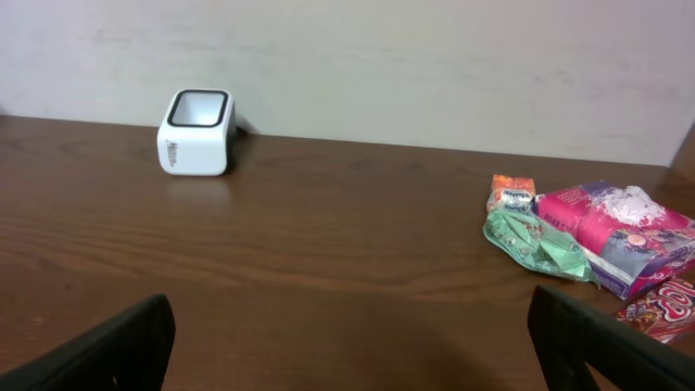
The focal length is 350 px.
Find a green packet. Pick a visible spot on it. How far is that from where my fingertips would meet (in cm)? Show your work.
Where the fingertips would meet: at (343, 323), depth ≈ 9.5 cm
Green packet: at (544, 249), depth ≈ 33.0 cm
Ahead = object depth − fingertip depth = 33.0 − 9.5 = 23.5 cm
Right of the fingertips ≈ 18.9 cm
Down from the fingertips ≈ 1.7 cm
Total distance = √(ahead² + right² + down²) = √(23.5² + 18.9² + 1.7²) = 30.2 cm
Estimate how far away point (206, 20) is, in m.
0.535
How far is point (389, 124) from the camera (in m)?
0.603
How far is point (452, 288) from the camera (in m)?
0.335
